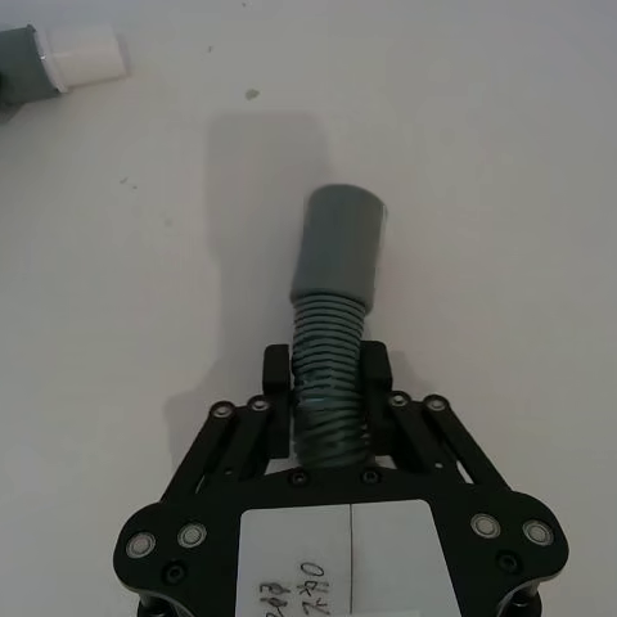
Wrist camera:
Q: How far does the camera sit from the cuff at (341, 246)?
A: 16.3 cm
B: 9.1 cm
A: A
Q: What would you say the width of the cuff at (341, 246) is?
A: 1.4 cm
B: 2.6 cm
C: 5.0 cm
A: B
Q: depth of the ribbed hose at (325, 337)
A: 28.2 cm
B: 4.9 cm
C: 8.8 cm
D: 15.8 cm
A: D
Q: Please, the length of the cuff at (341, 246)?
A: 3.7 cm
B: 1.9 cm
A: A
